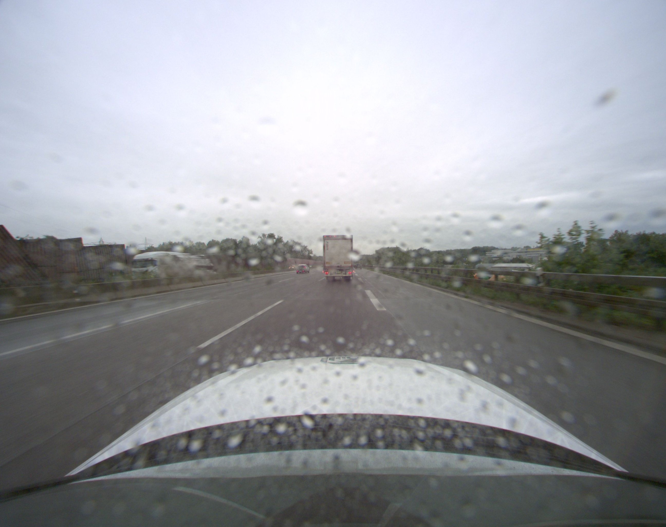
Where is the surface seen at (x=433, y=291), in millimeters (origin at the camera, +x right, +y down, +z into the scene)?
(4971, 1528, 12931)

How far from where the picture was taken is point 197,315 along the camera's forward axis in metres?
7.67

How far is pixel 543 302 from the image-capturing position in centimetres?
788

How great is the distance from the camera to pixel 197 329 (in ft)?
19.2

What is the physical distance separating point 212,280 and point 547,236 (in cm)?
2213

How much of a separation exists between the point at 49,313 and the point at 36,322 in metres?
1.79

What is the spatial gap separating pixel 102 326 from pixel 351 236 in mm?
16363

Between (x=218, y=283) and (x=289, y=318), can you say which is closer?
(x=289, y=318)

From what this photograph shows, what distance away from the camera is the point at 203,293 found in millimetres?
13921

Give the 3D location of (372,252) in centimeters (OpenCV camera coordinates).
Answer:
(285, -76, 2047)

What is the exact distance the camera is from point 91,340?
528 centimetres

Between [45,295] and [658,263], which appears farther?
[658,263]

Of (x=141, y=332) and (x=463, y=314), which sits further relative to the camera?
(x=463, y=314)

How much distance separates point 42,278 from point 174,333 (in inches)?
1348

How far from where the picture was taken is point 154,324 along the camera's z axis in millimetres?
6665

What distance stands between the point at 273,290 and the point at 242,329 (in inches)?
340

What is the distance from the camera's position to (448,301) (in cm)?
946

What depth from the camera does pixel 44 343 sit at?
514 centimetres

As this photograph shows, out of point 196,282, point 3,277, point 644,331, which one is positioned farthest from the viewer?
point 3,277

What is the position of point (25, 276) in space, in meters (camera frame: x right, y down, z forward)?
(-31.11, 1.43, 24.86)

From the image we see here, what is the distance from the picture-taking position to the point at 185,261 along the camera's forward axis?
35301mm

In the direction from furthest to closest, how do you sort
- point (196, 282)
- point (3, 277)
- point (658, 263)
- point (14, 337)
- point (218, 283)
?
point (658, 263) > point (3, 277) > point (218, 283) > point (196, 282) > point (14, 337)

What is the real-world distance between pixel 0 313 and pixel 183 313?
18.3ft
